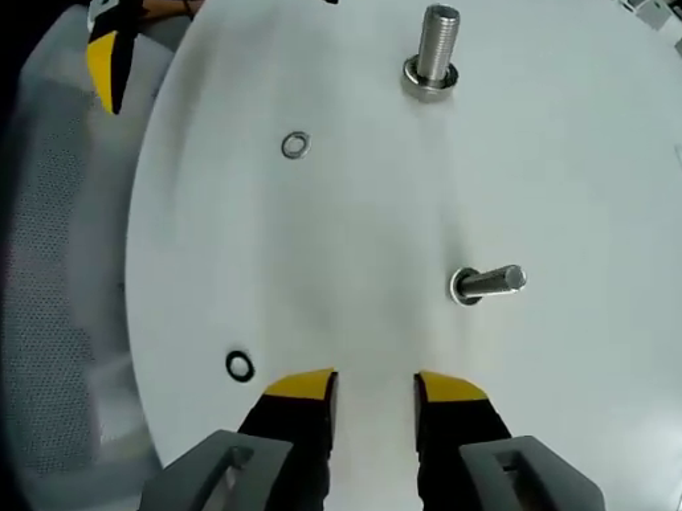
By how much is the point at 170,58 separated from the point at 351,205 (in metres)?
0.270

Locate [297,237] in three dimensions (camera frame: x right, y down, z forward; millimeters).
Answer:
(-24, -10, 152)

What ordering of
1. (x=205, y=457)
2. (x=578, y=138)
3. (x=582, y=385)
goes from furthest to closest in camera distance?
(x=578, y=138) → (x=582, y=385) → (x=205, y=457)

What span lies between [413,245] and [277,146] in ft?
0.335

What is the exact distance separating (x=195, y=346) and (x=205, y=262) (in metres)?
0.052

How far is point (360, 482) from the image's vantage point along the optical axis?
0.125m

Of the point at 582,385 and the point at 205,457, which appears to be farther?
the point at 582,385

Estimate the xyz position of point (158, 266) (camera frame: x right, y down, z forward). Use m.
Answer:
(-0.124, 0.008, 0.161)

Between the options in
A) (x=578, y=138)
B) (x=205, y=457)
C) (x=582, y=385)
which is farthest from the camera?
(x=578, y=138)

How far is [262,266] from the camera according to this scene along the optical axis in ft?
0.497

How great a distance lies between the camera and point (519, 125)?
0.147m

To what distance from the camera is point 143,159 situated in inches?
7.06

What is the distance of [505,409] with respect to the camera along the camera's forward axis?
0.402ft

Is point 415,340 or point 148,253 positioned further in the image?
point 148,253

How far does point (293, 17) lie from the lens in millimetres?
188

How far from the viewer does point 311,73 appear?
171 mm

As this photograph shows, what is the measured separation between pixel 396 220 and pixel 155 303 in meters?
0.163

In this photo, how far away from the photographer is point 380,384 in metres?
0.134

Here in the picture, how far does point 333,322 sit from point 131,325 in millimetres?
150

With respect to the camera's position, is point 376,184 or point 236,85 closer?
point 376,184

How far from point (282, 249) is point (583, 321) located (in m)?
0.189

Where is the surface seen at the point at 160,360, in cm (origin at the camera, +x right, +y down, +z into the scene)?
(-12.2, 7.0, 15.1)

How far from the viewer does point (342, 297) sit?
0.144 meters
